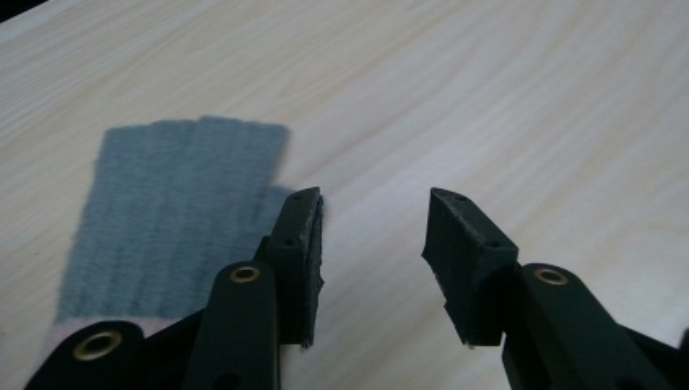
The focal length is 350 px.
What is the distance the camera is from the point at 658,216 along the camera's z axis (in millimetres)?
151

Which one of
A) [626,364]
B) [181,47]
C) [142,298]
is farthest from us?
[181,47]

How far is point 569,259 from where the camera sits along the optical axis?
145 millimetres

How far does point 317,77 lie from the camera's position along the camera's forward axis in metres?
0.197

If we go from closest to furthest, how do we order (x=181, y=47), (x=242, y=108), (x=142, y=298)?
1. (x=142, y=298)
2. (x=242, y=108)
3. (x=181, y=47)

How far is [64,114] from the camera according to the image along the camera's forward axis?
0.645 feet

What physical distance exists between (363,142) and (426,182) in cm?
3.7

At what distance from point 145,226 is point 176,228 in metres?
0.014

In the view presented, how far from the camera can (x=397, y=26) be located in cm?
21.1

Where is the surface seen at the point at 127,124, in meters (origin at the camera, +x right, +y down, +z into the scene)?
(-0.117, -0.038, 0.190)

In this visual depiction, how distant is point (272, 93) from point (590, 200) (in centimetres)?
16.5

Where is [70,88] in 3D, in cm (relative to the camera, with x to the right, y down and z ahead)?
(-16.0, -6.2, 20.5)

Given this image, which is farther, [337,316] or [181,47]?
[181,47]

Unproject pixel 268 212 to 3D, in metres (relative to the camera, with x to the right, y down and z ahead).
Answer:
(-0.033, 0.008, 0.158)

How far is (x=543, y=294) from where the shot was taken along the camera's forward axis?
64 mm

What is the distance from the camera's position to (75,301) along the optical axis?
14.7 centimetres

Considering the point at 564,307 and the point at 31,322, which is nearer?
the point at 564,307

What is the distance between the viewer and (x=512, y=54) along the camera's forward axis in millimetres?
196

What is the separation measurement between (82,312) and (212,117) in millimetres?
106

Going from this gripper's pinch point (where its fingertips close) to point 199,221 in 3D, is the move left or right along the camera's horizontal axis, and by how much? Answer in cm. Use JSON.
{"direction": "left", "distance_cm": 7.4}

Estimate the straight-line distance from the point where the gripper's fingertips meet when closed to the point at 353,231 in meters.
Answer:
0.045

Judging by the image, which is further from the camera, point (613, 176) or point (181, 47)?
point (181, 47)

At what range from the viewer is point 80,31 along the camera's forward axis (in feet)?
0.742

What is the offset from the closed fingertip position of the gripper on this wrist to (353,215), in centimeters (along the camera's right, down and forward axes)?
(-0.6, 0.3, 4.8)

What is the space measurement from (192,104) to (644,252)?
0.226 m

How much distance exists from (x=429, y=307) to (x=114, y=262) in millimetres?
132

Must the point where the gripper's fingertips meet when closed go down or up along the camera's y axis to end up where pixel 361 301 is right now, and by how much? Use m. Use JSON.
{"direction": "down", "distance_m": 0.037}
